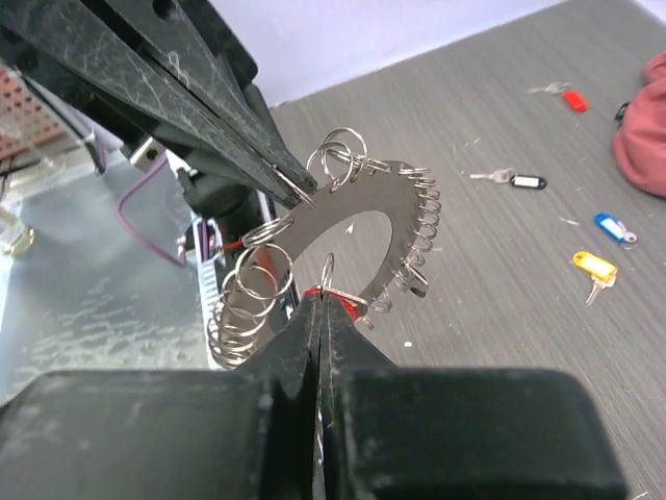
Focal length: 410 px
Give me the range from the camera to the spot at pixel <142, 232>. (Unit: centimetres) Around 67.7 centimetres.
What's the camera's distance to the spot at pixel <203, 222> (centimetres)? Around 66.6 centimetres.
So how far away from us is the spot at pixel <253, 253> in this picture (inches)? Around 6.4 inches.
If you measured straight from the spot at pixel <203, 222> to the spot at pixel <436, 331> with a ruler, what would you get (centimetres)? Around 40.3 centimetres.
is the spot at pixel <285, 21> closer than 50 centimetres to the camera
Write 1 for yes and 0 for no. 0
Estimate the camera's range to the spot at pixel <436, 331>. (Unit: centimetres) Around 49.8 centimetres.
